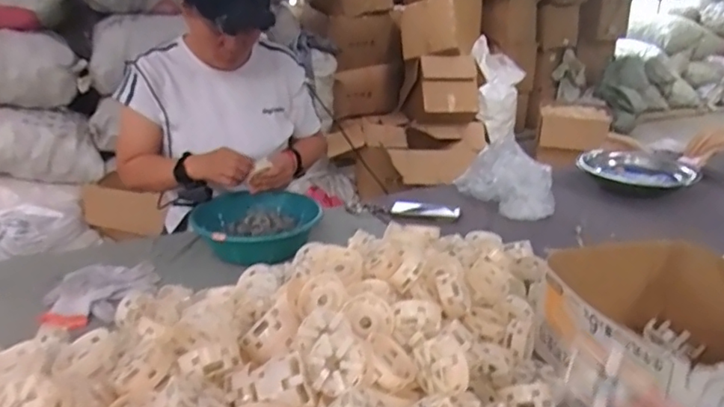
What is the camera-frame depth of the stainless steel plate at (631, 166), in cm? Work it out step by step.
Edge pixels: (576, 161), (700, 176)
Actual size parallel to the image plane ≈ 36.6 cm
Apparent size = √((700 − 576)² + (176 − 161)²) = 125 px
Focal length ≈ 550 px
Distance = focal length × actual size ÷ apparent size = 550 × 36.6 ÷ 125 = 161.0 cm
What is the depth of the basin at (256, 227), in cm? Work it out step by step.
Edge pixels: (189, 218), (322, 216)
Actual size parallel to the image plane ≈ 27.8 cm
Apparent size = √((322 − 189)² + (218 − 216)²) = 133 px
Distance = focal length × actual size ÷ apparent size = 550 × 27.8 ÷ 133 = 115.0 cm
